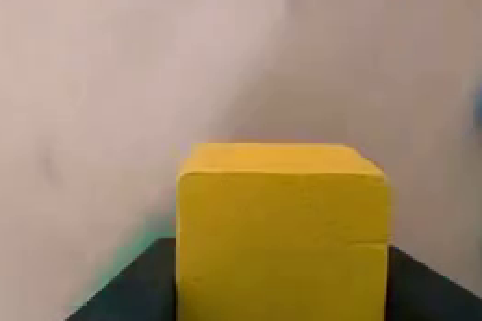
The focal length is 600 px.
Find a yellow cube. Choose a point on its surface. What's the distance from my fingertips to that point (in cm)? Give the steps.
Where the fingertips would meet: at (266, 276), depth ≈ 11.0 cm
Yellow cube: at (282, 203), depth ≈ 8.2 cm
Ahead = object depth - fingertip depth = 8.2 - 11.0 = -2.8 cm
Right of the fingertips ≈ 0.0 cm
Down from the fingertips ≈ -1.5 cm
Straight-line distance = √(ahead² + right² + down²) = √((-2.8)² + 0.0² + (-1.5)²) = 3.2 cm
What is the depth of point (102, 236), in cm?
17.5
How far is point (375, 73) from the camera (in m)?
0.17
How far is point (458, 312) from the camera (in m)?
0.07
